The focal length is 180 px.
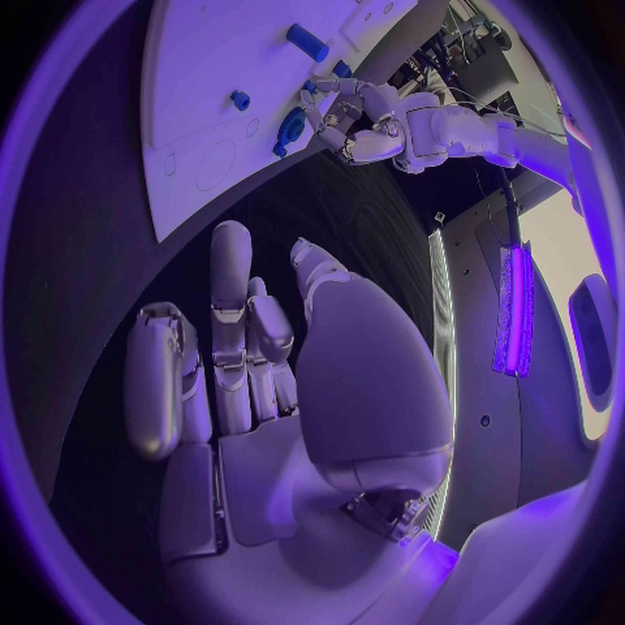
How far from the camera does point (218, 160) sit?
18.4 cm

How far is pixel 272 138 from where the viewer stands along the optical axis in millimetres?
248

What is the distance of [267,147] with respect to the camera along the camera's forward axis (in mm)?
258

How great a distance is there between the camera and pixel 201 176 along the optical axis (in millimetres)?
177

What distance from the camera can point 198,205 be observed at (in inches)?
8.24

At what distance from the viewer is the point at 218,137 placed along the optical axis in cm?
15.4

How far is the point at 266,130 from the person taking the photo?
21.9 cm

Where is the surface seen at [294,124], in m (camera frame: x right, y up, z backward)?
(-0.022, 0.266, -0.244)

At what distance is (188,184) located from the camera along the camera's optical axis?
16.5cm

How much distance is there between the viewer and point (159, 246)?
192 millimetres

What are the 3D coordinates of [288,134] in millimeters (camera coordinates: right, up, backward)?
(-34, 256, -256)
